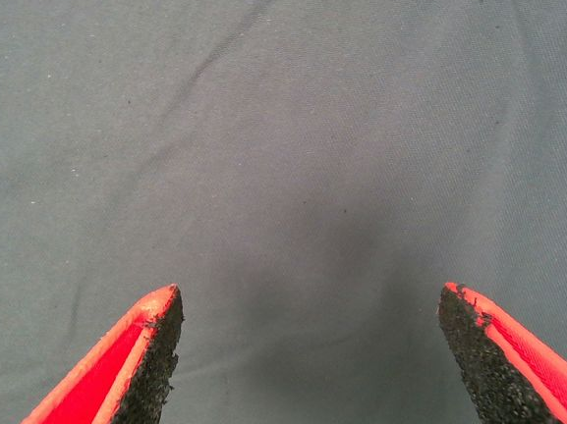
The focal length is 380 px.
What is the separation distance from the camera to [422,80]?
151 mm

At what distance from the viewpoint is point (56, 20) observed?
0.144m

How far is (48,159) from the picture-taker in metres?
0.152

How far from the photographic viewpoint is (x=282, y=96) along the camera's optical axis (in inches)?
5.94

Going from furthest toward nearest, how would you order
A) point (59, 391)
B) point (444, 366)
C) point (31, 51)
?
point (444, 366) > point (31, 51) > point (59, 391)

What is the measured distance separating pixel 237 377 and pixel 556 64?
0.186 meters

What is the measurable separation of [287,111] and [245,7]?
1.69 inches

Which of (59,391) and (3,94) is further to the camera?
(3,94)

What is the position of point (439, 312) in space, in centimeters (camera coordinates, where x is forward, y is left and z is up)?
(9.9, -4.1, -2.6)

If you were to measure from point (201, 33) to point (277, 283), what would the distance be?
105 mm

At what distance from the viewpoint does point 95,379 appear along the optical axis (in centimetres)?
6.6

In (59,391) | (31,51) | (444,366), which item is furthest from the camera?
(444,366)

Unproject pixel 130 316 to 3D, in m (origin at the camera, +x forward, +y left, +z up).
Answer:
(0.079, 0.032, -0.022)

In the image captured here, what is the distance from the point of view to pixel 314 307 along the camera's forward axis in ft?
0.536

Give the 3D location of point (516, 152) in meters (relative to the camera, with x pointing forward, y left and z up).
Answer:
(0.155, -0.095, 0.024)

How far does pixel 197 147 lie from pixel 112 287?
0.070m

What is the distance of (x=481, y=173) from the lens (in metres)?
0.156

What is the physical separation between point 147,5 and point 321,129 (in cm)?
8.3

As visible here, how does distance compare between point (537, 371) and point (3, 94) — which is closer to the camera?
point (537, 371)

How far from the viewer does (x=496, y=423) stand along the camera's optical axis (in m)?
0.077

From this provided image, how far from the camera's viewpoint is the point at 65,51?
146 mm

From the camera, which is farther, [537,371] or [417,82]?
[417,82]

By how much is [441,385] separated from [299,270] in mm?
83
